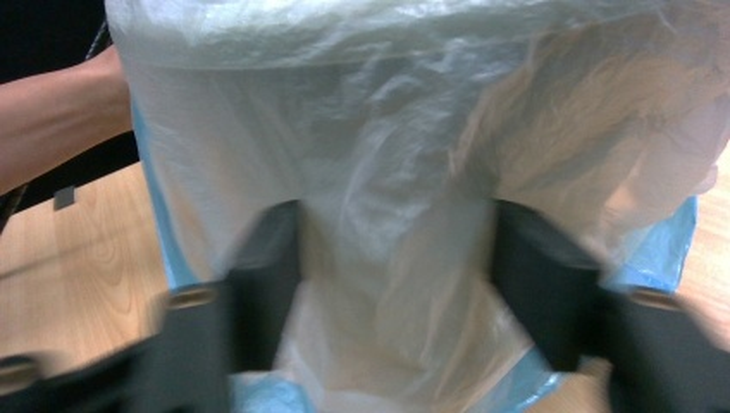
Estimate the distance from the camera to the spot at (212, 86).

It's about 3.3 inches away.

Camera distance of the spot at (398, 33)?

It's 2.9 inches away.

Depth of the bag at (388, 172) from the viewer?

3.3 inches.

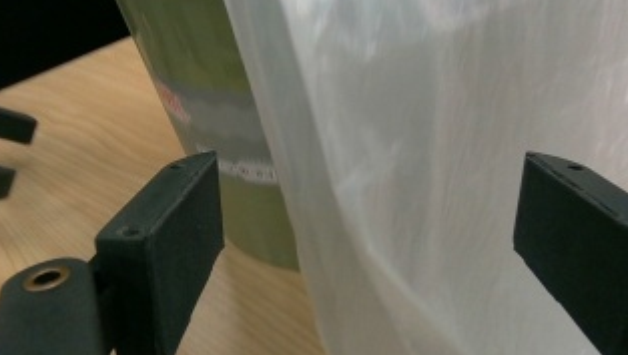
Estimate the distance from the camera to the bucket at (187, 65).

It's about 7.0 inches away.

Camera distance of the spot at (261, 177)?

It's 8.4 inches away.

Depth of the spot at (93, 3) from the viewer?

39.8 inches.

